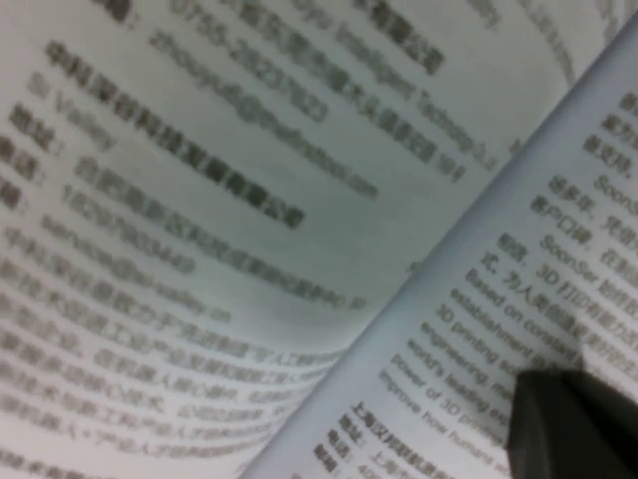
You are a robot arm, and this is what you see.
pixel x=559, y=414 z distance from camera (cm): 9.6
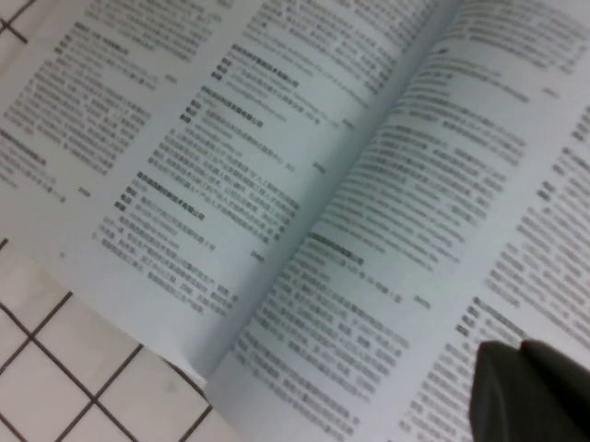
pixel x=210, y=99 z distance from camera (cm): 29.3
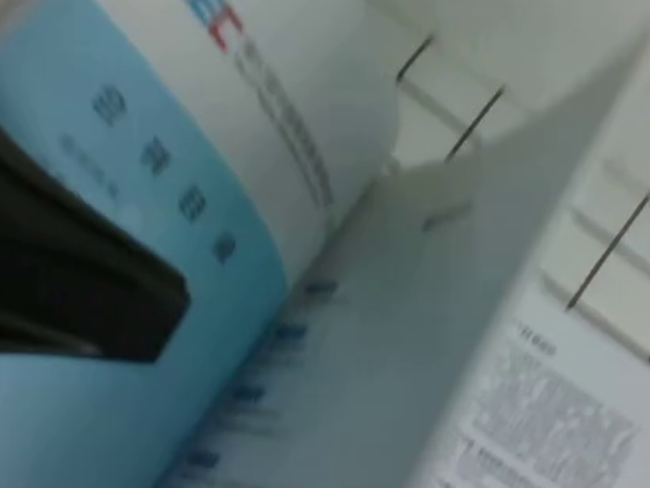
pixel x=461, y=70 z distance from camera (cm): 51.0
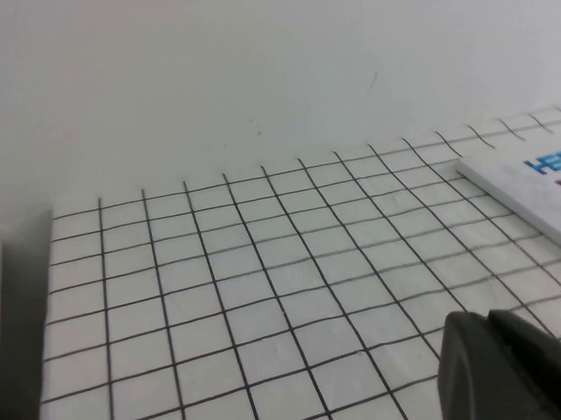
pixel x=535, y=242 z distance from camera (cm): 53.7
